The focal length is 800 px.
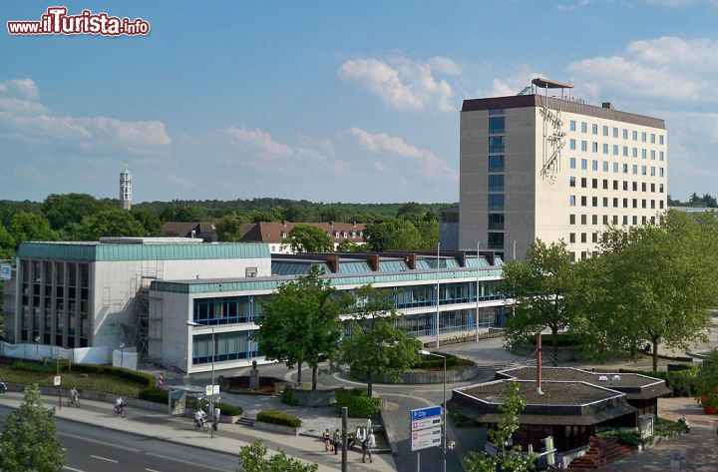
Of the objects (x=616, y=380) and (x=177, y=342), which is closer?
(x=616, y=380)

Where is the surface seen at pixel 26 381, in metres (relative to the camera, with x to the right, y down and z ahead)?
(-26.44, 11.58, 63.34)

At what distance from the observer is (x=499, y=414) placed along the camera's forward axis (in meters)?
44.6

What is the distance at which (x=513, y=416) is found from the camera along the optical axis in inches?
1171

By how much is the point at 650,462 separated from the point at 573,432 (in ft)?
16.1

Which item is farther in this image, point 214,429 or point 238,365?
point 238,365

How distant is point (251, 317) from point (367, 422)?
78.1ft

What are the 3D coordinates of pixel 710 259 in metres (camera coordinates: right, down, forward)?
(34.91, 2.38, 79.12)

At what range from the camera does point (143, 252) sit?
2926 inches

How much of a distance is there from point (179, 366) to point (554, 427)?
117ft

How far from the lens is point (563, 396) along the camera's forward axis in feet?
157

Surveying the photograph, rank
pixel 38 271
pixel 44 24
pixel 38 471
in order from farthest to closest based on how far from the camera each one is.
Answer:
1. pixel 38 271
2. pixel 44 24
3. pixel 38 471

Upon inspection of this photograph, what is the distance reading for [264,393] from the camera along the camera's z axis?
6150cm

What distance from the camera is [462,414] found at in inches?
1823

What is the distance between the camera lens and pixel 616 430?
163 ft

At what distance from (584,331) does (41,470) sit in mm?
46024

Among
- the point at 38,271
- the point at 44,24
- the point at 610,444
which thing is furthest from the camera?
the point at 38,271

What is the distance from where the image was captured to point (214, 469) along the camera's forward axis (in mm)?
43312

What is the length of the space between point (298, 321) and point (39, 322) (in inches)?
1275

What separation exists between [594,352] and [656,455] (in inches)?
696

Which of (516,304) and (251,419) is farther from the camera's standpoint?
(516,304)

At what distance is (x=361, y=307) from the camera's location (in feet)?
194

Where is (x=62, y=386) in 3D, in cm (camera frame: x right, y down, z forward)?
(-2297, 1166, 6169)
